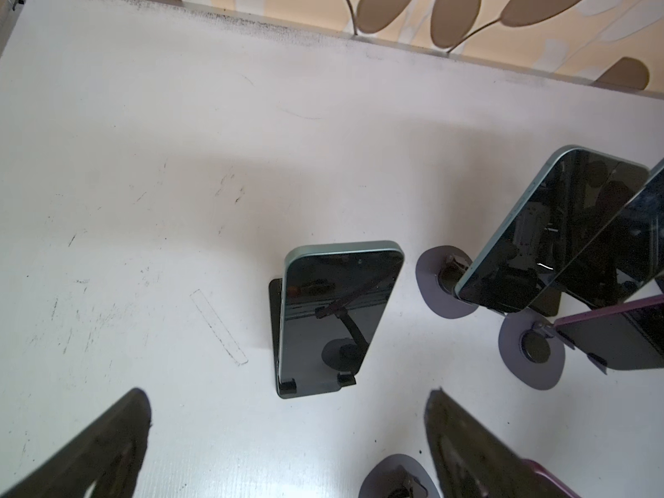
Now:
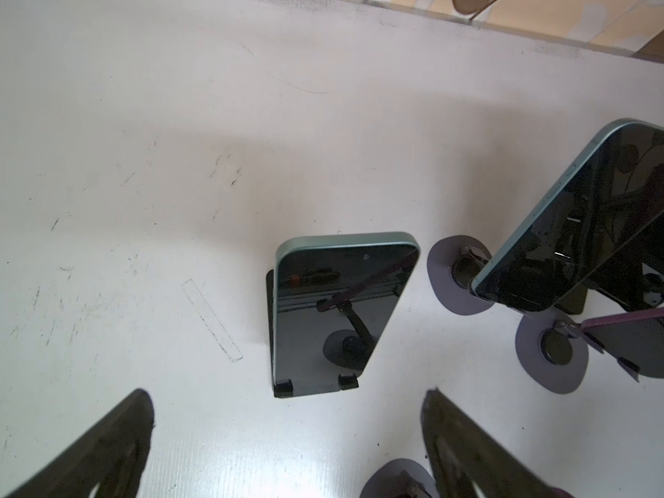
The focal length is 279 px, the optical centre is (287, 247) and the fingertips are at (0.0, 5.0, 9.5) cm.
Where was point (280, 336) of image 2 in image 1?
[286, 335]
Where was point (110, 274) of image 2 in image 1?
[123, 286]
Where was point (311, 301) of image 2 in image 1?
[309, 309]
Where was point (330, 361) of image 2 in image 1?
[328, 365]
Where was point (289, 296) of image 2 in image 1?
[289, 305]
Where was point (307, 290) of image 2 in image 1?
[305, 300]
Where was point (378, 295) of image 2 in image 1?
[372, 303]
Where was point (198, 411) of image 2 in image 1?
[207, 413]
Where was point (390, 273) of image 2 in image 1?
[381, 282]
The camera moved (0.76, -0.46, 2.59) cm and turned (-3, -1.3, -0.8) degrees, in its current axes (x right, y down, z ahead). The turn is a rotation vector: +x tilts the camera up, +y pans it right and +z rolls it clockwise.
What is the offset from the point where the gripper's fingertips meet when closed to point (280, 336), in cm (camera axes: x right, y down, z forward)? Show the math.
Same point in image 1: (286, 335)
Lens distortion: small
Corrected for the turn = (286, 335) rotated by (3, 1.3, 0.8) degrees = (291, 319)
Disparity in y = 319 − 336 = -17 px
Pixels from centre = 319 − 247 = 72 px
Depth = (focal length × move down − pixels from centre × move ahead) / disparity = (279 × (-0.46) − 72 × 2.59) / (-17) = (-128.34 − 186.48) / (-17) = -314.82 / (-17) = 18.5 cm
Right of the camera ≈ -0.5 cm
Down from the camera ≈ 5.5 cm
Offset = (right, down, depth) − fingertips = (-0.5, 5.5, 18.5) − (0.0, 5.0, 9.5) = (-0.5, 0.5, 9.0) cm
Between the fingers? no
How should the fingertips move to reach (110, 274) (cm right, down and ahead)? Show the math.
Same point in image 1: (123, 286)
Lens distortion: small
Corrected for the turn = (123, 286) rotated by (3, 1.3, 0.8) degrees = (132, 269)
Disparity in x = 132 − 110 = 22 px
Pixels from centre = 132 − 287 = -155 px
Depth = (focal length × move right − pixels from centre × move ahead) / disparity = (279 × 0.76 − (-155) × 2.59) / 22 = (212.04 − (-401.45)) / 22 = 613.49 / 22 = 27.9 cm
Right of the camera = (x − centre x) × depth / focal length = (110 − 287) × 27.9 / 279 = -17.7 cm
Down from the camera = (y − centre y) × depth / focal length = (274 − 247) × 27.9 / 279 = 2.7 cm
Offset = (right, down, depth) − fingertips = (-17.7, 2.7, 27.9) − (0.0, 5.0, 9.5) = (-17.7, -2.3, 18.4) cm
Between the fingers? no
